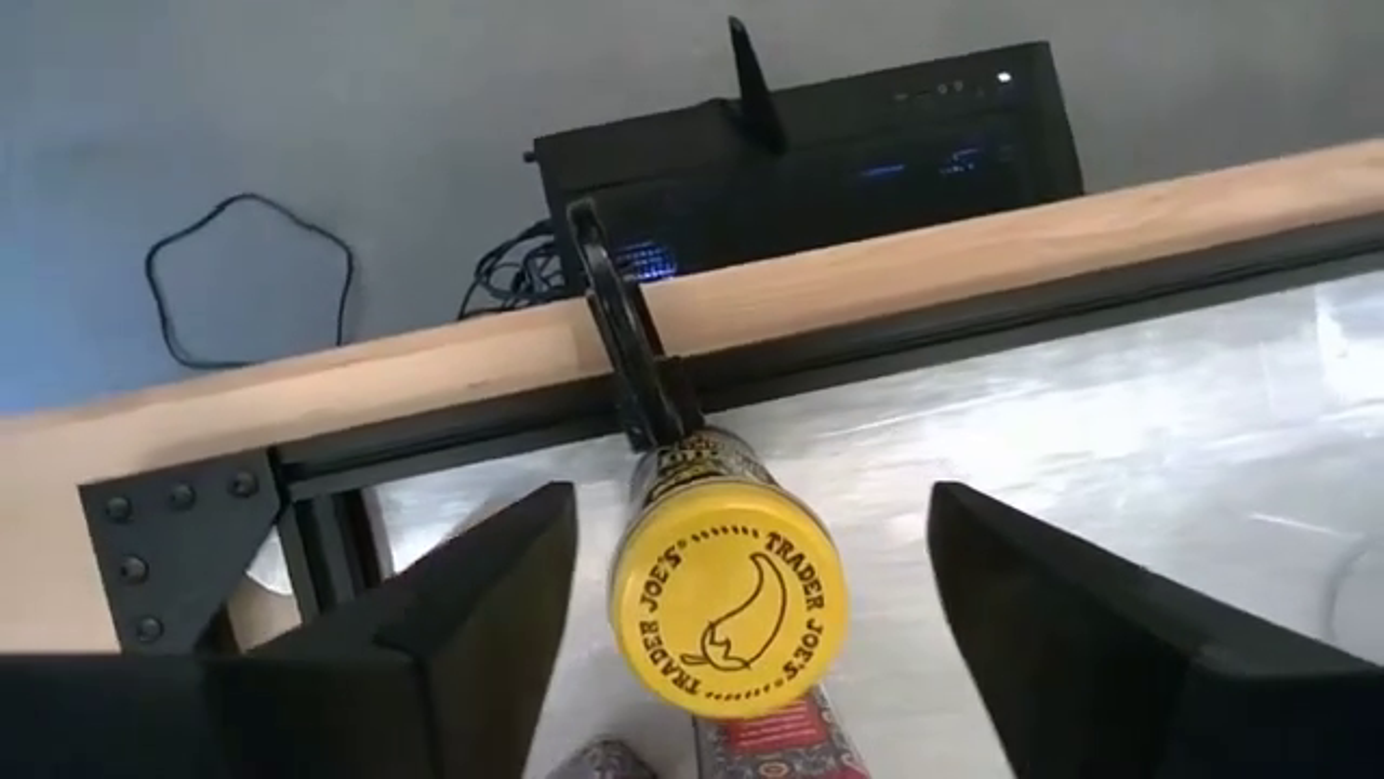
The breadth of the yellow lid near [727, 585] is about 0.046 meters.
The distance from the camera to the yellow lid near [727, 585] is 0.134 meters.
